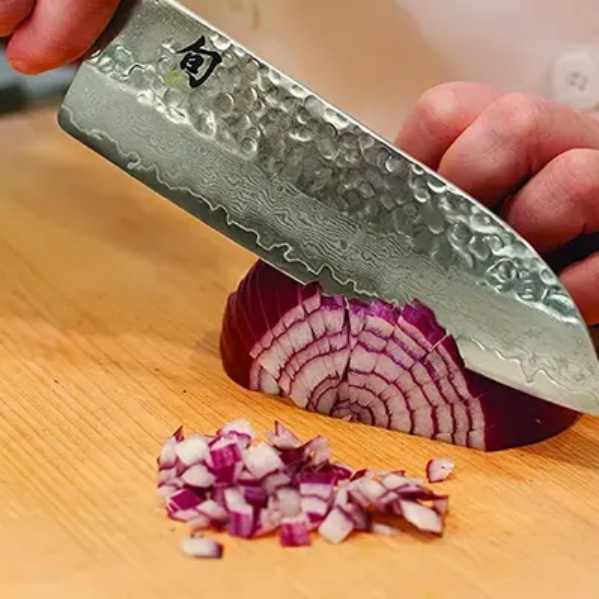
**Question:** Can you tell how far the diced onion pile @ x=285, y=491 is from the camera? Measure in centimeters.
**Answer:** The camera is 46.7 centimeters from the diced onion pile @ x=285, y=491.

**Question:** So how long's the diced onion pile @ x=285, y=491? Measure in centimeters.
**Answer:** close to 7.1 centimeters

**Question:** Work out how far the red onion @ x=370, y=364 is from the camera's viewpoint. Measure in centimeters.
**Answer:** Looks like 50.7 centimeters.

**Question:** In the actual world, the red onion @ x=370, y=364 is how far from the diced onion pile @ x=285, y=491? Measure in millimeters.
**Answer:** I get 55 millimeters.

